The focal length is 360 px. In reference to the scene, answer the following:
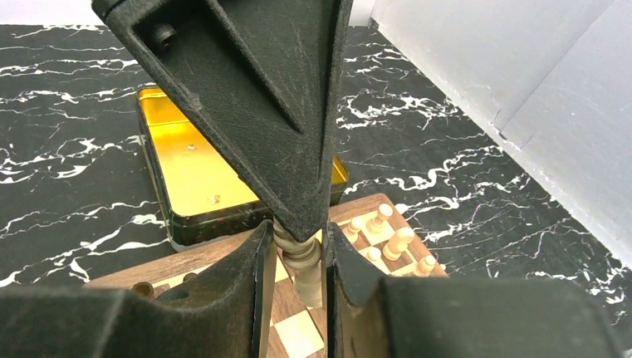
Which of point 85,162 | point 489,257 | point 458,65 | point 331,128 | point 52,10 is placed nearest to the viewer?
point 331,128

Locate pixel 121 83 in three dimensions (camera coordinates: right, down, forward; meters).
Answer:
(-0.239, -0.117, 0.443)

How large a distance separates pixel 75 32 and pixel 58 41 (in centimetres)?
3.1

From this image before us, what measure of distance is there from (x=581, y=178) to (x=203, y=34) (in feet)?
1.85

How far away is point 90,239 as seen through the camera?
300 mm

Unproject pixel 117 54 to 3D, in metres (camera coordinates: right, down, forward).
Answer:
(-0.264, -0.166, 0.479)

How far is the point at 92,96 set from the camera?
415 mm

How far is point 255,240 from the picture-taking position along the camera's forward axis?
0.12m

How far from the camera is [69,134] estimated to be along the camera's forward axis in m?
0.37

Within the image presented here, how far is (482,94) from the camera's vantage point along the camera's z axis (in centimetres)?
60.2

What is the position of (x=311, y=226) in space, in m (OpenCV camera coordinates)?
(-0.002, 0.016, 0.120)

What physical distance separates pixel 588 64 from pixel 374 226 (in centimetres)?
37.6

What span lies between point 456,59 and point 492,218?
0.32 meters

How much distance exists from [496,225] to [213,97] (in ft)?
1.40

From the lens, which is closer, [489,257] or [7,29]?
[489,257]

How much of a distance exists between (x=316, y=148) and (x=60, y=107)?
1.303ft

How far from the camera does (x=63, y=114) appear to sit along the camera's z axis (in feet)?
1.27

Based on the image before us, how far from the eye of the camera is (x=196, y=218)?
28.0cm

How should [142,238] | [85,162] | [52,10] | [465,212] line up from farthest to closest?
[52,10]
[465,212]
[85,162]
[142,238]

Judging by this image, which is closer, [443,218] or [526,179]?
[443,218]

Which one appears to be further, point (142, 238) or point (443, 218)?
point (443, 218)

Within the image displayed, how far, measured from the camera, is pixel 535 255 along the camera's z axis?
421 mm

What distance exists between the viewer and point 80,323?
0.03m
